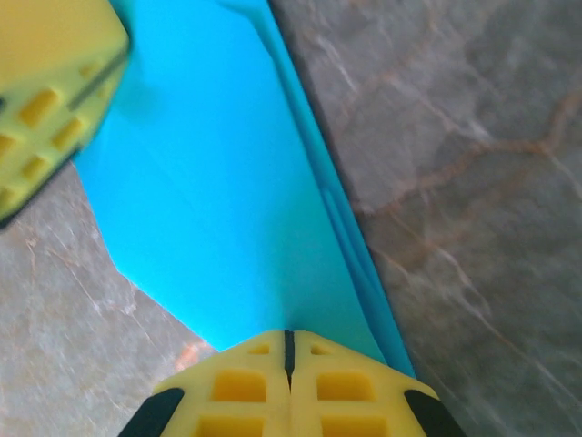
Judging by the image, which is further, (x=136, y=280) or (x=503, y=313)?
(x=136, y=280)

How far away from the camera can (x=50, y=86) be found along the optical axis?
7.3 cm

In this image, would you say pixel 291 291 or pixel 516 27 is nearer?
pixel 516 27

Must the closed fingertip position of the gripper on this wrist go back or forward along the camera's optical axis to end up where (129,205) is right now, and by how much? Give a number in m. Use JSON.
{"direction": "forward", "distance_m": 0.018}

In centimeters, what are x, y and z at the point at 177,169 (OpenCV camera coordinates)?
(-3.1, -1.2, 9.4)

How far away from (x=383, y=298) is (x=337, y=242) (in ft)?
0.049

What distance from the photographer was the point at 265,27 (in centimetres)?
6.8

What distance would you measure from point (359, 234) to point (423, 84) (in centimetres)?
3.0

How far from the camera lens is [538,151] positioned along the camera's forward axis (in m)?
0.053

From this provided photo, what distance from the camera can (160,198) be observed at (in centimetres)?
10.2

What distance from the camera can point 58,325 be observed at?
0.185m

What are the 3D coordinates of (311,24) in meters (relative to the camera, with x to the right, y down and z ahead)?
(0.003, -0.035, 0.065)

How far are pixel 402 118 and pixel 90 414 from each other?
9.41 inches

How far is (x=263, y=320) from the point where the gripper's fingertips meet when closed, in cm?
1.2

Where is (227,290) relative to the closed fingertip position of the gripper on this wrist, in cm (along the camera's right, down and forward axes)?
(-1.9, -1.4, 0.5)

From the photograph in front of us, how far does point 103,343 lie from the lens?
0.530ft

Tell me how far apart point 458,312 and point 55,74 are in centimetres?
9.3

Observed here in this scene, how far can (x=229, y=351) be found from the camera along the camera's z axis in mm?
78

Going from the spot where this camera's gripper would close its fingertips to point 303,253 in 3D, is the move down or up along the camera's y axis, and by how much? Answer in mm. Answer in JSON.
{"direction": "up", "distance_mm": 27}

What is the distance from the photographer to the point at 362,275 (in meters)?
0.075

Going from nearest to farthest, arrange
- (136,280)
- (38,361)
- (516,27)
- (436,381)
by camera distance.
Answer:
1. (516,27)
2. (436,381)
3. (136,280)
4. (38,361)

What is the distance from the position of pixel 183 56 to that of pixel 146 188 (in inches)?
1.60

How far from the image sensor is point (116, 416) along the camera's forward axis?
0.601ft

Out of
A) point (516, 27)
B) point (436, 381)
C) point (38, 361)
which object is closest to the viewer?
point (516, 27)

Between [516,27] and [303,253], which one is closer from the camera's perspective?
[516,27]

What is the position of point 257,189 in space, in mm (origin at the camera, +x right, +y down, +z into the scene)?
(-8, -6, 81)
